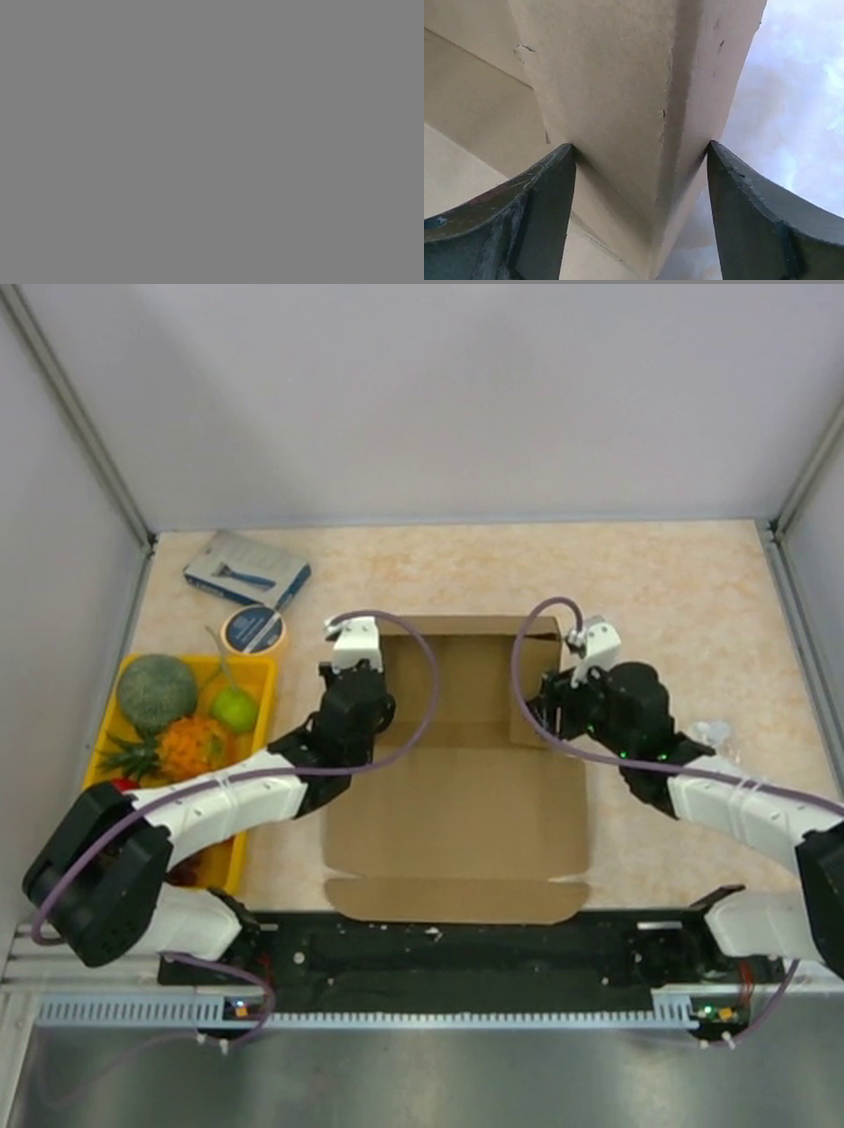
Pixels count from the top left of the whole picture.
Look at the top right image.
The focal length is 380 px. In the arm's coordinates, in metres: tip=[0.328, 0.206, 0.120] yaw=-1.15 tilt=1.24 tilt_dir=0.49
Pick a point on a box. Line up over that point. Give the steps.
Box: at (612, 11)
Going straight down, the gripper lands at: (641, 152)
Gap right in the picture ≈ 0.010 m (measured parallel to the ground, though from here the point appears left of the landing spot)
Gap up in the picture ≈ 0.013 m
Picture right, in the arm's axes = (cos(yaw), sin(yaw)) = (cos(-1.15), sin(-1.15)) = (0.408, -0.913)
Picture up, in the arm's axes = (-sin(yaw), cos(yaw)) = (0.913, 0.408)
Move = gap right * picture right + gap up * picture up = 0.010 * (0.408, -0.913) + 0.013 * (0.913, 0.408) = (0.016, -0.004) m
Target = tip + move = (0.328, 0.206) + (0.016, -0.004) = (0.344, 0.202) m
Distance to move = sqrt(0.016^2 + (-0.004)^2) = 0.016 m
Lined up to begin with (within 0.02 m)? 0.016 < 0.02, so yes
